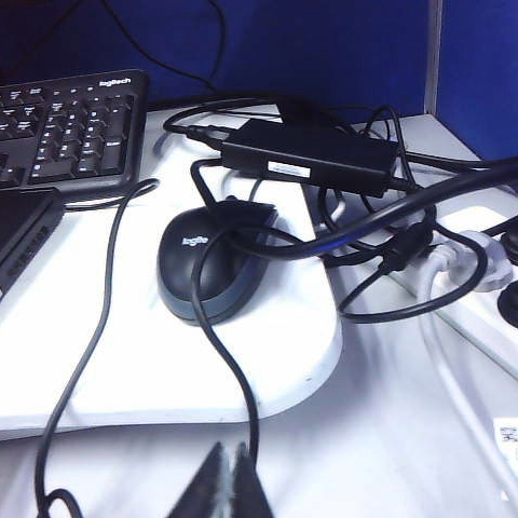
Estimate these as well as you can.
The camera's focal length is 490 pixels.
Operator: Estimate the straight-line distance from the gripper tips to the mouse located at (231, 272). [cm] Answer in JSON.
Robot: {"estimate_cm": 15.5}
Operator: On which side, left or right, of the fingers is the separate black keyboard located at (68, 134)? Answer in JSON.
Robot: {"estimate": "left"}
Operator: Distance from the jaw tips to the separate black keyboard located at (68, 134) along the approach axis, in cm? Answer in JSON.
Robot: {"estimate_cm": 34.6}
